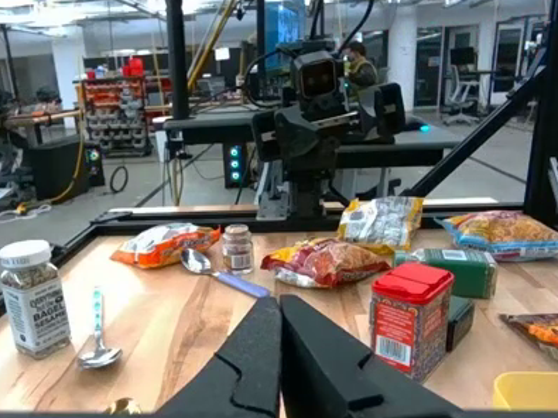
<question>what's the side-to-side gap from the fingers to the lid at pixel [24, 253]
[centimeters]</question>
<answer>left by 20.7</answer>
<question>How far are you from the small spice jar at pixel [30, 280]? Measure from the fingertips. [centimeters]</question>
<answer>37.8</answer>
<question>The lid at pixel [24, 253]: how far in front of the fingers, along the direction the hand points? [centimeters]</question>
<answer>29.6</answer>
